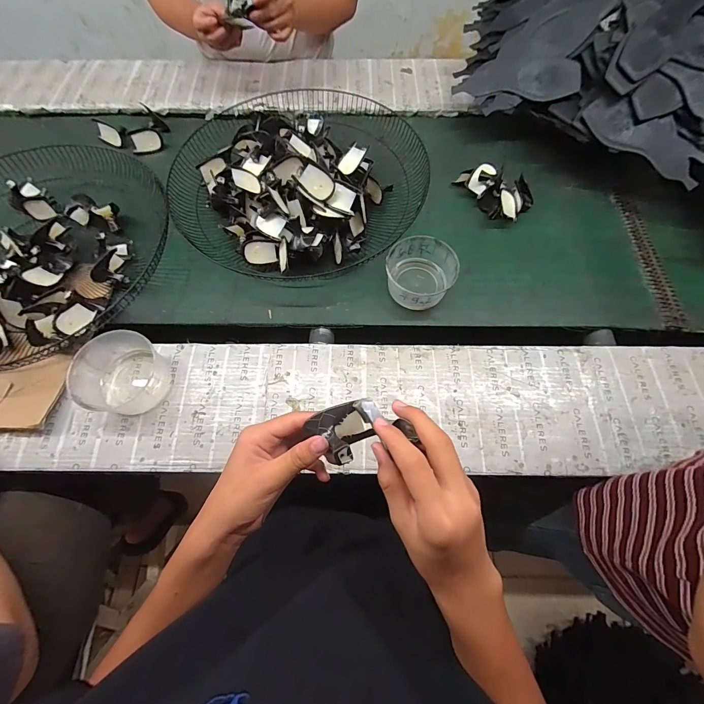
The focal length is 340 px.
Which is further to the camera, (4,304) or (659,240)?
(659,240)

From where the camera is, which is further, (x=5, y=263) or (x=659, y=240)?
(x=659, y=240)

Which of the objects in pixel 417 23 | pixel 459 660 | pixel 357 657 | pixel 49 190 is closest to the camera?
pixel 357 657

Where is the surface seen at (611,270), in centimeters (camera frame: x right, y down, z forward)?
(49.0, -15.4, 63.9)

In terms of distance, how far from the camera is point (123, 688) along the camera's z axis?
21.9 cm

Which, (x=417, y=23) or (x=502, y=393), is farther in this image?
(x=417, y=23)

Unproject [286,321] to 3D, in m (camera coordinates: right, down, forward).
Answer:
(-0.114, -0.052, 0.585)

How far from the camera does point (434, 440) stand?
254 mm

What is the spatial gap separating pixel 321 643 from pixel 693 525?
0.40 m

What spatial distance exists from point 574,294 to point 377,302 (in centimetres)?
35.7

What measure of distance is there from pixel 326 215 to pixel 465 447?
43.9cm

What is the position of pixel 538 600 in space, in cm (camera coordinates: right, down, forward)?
(64.0, 85.2, 116.1)

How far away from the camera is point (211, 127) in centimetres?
72.5

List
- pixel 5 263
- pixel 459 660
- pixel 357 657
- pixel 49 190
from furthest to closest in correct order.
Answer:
pixel 49 190, pixel 5 263, pixel 459 660, pixel 357 657

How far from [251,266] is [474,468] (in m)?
0.49

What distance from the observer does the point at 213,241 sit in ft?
2.12

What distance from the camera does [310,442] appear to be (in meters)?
0.30

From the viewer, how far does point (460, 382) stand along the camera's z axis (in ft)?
1.72

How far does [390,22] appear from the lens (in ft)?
4.62

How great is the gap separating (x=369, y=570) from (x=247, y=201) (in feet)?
2.00

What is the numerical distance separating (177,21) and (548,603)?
2021mm

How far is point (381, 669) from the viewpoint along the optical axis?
24.4cm

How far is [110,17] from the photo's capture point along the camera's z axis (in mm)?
1390
